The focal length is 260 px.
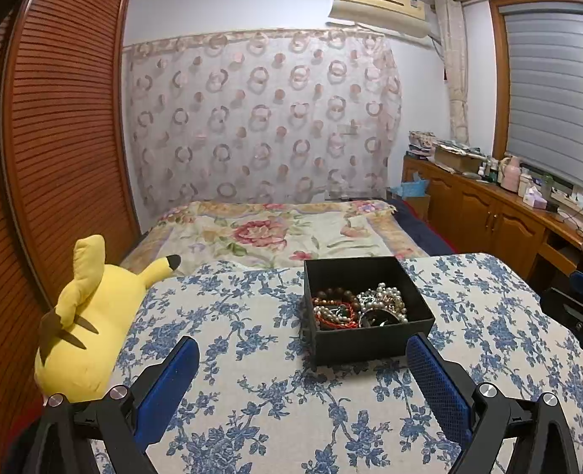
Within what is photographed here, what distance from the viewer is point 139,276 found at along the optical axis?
0.601 meters

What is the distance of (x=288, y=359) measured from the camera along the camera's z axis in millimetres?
261

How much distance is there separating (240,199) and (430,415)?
2146 millimetres

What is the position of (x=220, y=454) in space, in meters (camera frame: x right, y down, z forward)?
(-0.066, 0.186, 0.160)

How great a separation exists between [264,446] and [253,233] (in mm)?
1084

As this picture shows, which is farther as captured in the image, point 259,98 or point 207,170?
point 207,170

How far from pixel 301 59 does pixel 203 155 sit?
1124mm

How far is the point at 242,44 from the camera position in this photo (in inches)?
64.78

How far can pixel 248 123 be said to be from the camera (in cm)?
193.6

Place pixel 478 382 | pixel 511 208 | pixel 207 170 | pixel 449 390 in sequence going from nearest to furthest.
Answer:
pixel 449 390, pixel 478 382, pixel 511 208, pixel 207 170

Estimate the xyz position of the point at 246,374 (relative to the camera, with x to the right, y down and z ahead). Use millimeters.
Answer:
(-50, 144, 243)

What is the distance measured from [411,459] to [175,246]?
1083mm

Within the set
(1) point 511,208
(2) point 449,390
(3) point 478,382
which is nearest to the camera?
(2) point 449,390

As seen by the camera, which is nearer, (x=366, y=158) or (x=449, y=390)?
(x=449, y=390)

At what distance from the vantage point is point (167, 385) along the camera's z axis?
2.91 inches

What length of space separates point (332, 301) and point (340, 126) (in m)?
2.022

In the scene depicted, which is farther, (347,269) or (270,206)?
(270,206)

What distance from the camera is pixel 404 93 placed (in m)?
1.935

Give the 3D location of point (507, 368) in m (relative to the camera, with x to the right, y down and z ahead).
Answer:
(0.268, 0.155, 0.204)

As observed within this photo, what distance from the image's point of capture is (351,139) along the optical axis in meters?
2.075

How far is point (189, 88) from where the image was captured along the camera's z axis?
1728 mm

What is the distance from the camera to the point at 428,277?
1.274 feet

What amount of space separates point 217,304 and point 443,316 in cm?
32.1
